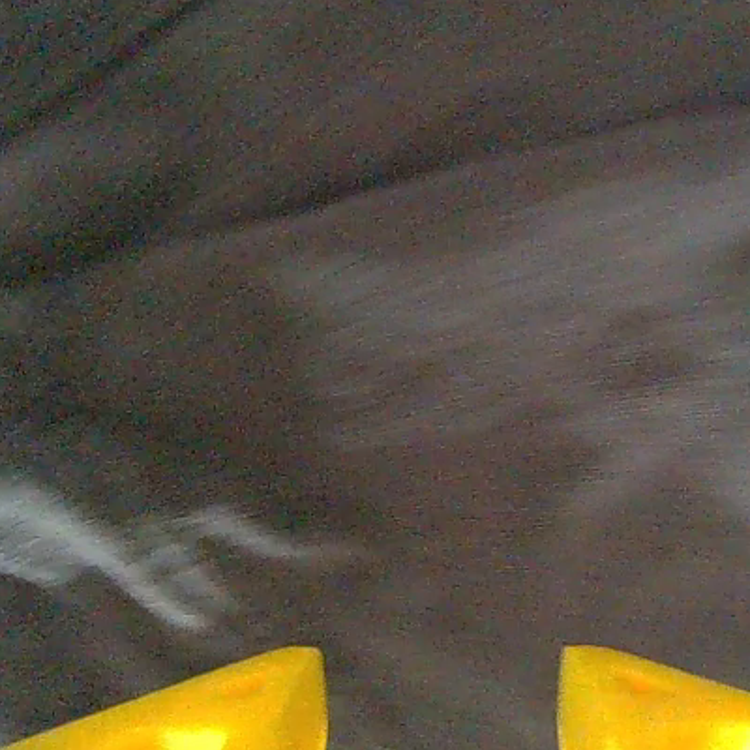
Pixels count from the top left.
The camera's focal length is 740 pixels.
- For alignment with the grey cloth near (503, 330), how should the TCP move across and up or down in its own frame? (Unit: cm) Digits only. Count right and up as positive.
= (1.0, 3.1)
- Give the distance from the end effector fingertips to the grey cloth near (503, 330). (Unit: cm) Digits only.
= 5.5
